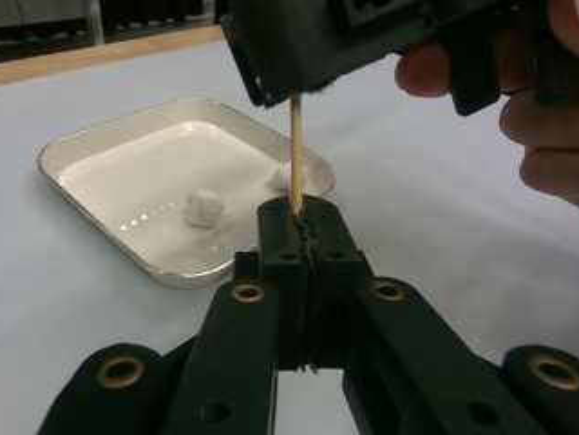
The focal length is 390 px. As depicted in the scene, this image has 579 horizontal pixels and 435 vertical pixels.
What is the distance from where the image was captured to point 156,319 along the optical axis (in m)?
0.18

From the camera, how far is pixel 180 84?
376 millimetres

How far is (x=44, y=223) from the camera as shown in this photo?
21.5 cm

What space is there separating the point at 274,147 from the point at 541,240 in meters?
0.20

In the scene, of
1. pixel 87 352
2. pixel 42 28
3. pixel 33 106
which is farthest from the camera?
pixel 42 28

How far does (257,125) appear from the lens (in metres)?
0.30

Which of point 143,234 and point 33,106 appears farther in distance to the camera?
point 33,106

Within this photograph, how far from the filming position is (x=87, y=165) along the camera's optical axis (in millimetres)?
255

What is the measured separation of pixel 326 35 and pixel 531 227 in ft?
0.90

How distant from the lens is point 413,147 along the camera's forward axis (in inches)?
14.04

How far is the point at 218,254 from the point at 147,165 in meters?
0.10

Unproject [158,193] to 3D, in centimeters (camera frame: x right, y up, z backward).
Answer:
(-8.5, 1.6, -24.9)

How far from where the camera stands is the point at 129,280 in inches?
7.76

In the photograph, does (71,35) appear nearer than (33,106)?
No

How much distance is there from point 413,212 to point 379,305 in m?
0.22

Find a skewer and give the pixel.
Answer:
(294,153)

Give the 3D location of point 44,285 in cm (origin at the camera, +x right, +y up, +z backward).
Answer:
(-12.2, -3.4, -18.5)

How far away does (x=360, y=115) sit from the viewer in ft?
1.27
